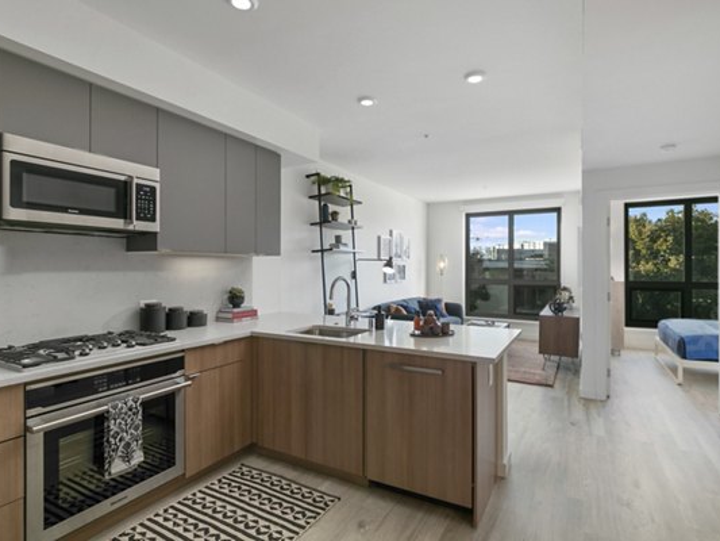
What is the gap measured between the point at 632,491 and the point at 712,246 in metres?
5.57

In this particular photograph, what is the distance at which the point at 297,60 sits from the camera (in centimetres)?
241

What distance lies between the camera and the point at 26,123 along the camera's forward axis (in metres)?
1.87

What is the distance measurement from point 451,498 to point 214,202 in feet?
7.72

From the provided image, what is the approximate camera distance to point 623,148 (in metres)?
3.29

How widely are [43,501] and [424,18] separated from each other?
281 centimetres

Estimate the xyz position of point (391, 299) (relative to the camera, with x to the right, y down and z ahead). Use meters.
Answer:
(0.50, 0.47, 6.40)

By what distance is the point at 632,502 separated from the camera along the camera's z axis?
221 centimetres

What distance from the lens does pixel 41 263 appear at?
2.19 metres

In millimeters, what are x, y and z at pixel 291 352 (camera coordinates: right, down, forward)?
(-441, 524, 2554)

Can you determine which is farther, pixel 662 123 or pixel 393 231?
pixel 393 231

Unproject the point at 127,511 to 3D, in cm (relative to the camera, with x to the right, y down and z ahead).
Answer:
(-121, 126, 209)

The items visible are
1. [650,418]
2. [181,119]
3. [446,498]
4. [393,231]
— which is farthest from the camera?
[393,231]

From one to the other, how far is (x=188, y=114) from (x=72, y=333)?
148 cm

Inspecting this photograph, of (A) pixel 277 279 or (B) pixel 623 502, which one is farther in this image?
(A) pixel 277 279

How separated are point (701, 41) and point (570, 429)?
2744 millimetres

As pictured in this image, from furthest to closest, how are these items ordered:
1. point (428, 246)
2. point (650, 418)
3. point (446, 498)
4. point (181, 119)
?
point (428, 246)
point (650, 418)
point (181, 119)
point (446, 498)

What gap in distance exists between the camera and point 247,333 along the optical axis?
8.72 feet

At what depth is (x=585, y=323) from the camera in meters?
4.02

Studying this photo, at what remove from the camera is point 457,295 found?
25.6 ft

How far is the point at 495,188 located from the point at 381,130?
3438 mm

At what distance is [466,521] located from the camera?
6.69 feet

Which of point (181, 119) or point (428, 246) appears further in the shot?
point (428, 246)
